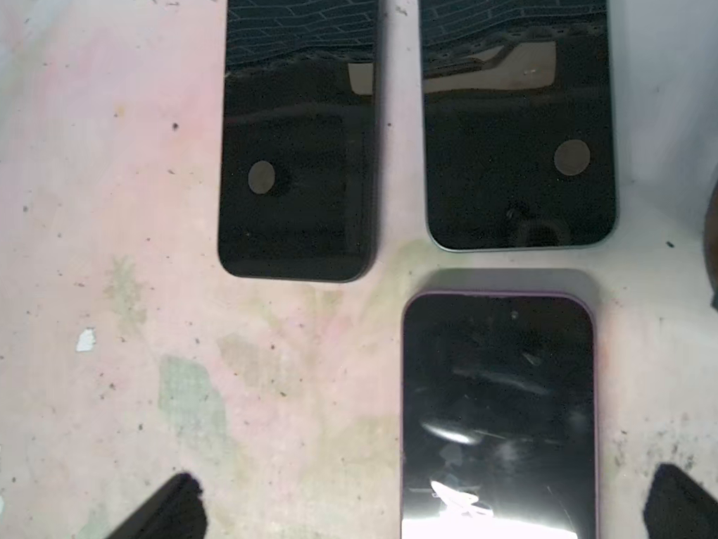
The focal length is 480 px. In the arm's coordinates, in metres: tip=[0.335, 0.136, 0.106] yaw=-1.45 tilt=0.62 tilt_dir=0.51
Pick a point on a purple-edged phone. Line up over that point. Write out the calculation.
Purple-edged phone: at (498, 439)
Where the gripper would land: (473, 390)
Offset right in the image ≈ 0.008 m
Offset up in the image ≈ -0.016 m
Image right, in the arm's axes = (cos(yaw), sin(yaw)) = (cos(-1.45), sin(-1.45)) = (0.121, -0.993)
Image up, in the arm's axes = (-sin(yaw), cos(yaw)) = (0.993, 0.121)
Move = offset right * image right + offset up * image up = 0.008 * (0.121, -0.993) + (-0.016) * (0.993, 0.121) = (-0.015, -0.010) m
Target = tip + move = (0.335, 0.136) + (-0.015, -0.010) = (0.320, 0.126) m
Distance to move = sqrt((-0.015)^2 + (-0.010)^2) = 0.018 m
Lined up before moving (within 0.02 m)? 0.018 < 0.02, so yes
